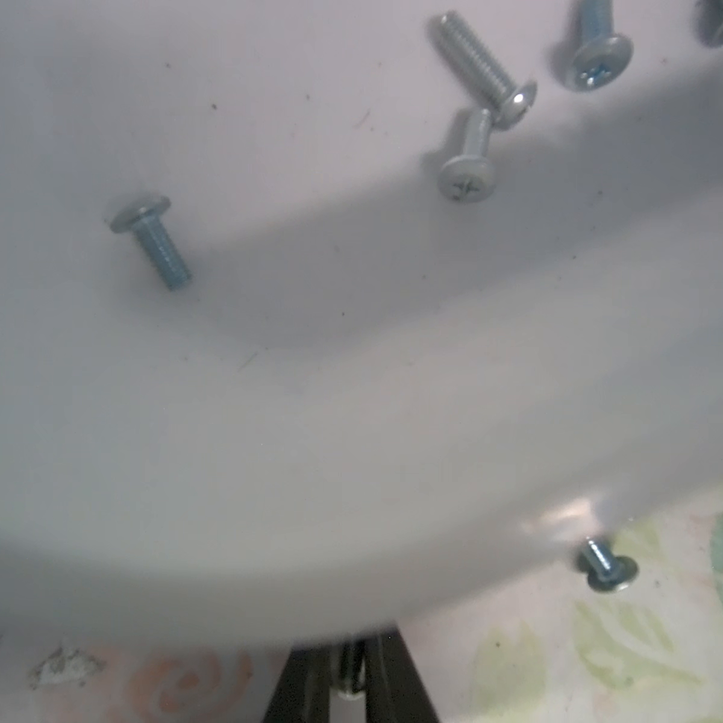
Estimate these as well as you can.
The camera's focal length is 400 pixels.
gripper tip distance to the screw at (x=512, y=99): 11.5 cm
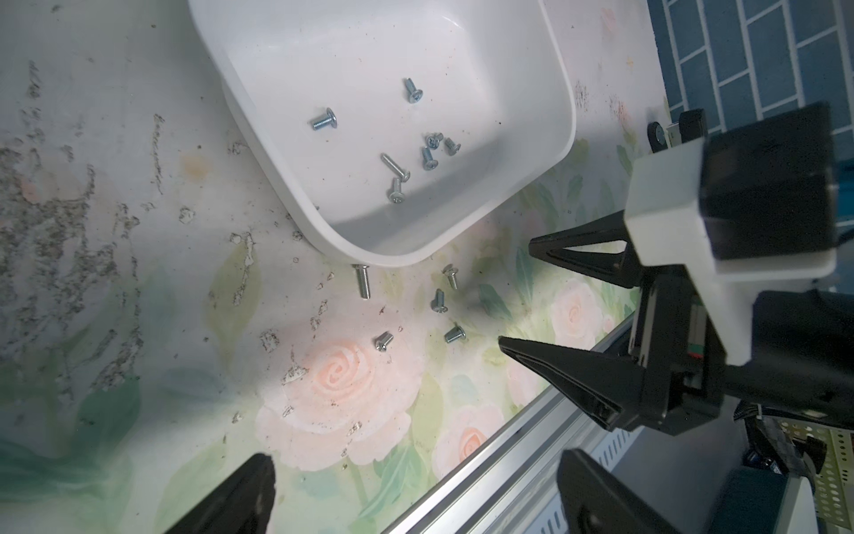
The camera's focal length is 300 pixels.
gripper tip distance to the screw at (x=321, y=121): 19.4 cm
